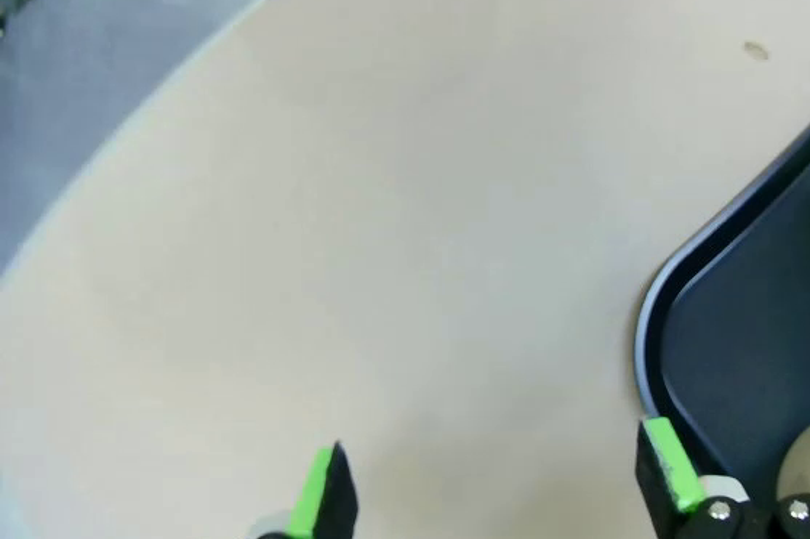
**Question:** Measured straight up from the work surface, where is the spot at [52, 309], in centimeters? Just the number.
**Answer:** 0.0

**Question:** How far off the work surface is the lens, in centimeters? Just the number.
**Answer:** 24.5

